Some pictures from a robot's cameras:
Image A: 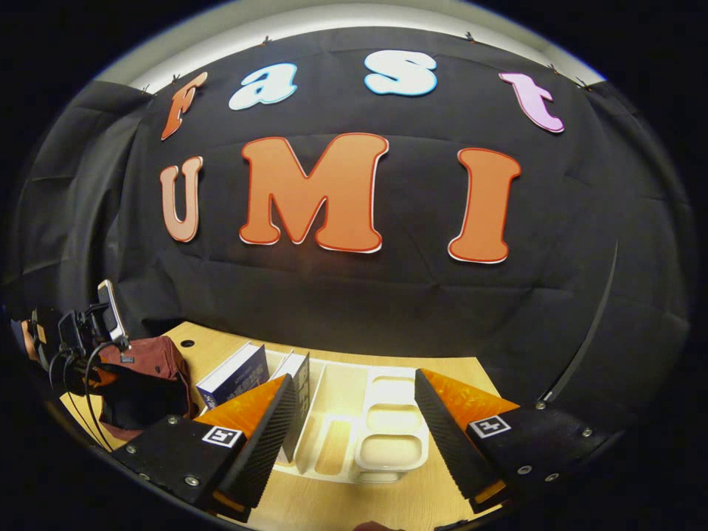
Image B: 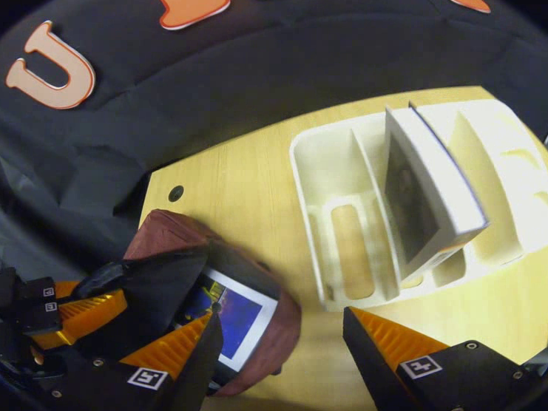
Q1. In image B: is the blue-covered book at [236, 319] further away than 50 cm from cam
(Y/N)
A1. N

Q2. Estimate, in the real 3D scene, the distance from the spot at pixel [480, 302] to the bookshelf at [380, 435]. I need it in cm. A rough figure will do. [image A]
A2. 42 cm

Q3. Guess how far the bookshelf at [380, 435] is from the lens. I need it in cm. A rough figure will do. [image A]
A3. 24 cm

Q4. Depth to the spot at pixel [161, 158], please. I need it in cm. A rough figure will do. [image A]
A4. 51 cm

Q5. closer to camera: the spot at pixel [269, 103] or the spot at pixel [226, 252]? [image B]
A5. the spot at pixel [226, 252]

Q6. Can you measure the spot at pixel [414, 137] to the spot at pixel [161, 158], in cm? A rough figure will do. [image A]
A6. 79 cm

